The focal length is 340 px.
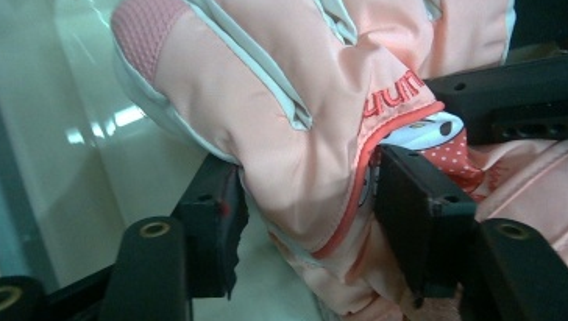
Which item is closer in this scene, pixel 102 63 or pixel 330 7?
pixel 330 7

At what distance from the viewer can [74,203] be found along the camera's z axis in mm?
138

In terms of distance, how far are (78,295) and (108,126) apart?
0.342 feet

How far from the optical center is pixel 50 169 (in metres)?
0.138

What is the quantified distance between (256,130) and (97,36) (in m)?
0.118

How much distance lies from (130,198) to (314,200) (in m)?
0.094

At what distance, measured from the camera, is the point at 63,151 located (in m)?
0.141

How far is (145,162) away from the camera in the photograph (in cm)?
15.2

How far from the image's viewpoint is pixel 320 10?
3.41 inches

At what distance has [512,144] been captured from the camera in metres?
0.106

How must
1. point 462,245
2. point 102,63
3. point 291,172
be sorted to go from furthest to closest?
point 102,63 > point 291,172 > point 462,245

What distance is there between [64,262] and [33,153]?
4.6cm

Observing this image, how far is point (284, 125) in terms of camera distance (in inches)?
3.51

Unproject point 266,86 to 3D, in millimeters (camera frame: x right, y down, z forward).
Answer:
(-5, -19, 89)

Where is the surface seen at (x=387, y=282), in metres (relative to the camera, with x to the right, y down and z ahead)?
(0.029, 0.034, 0.093)

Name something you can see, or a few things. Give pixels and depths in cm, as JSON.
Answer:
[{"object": "glove", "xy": [278, 75], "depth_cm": 8.9}]

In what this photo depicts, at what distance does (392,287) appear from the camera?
0.302 feet
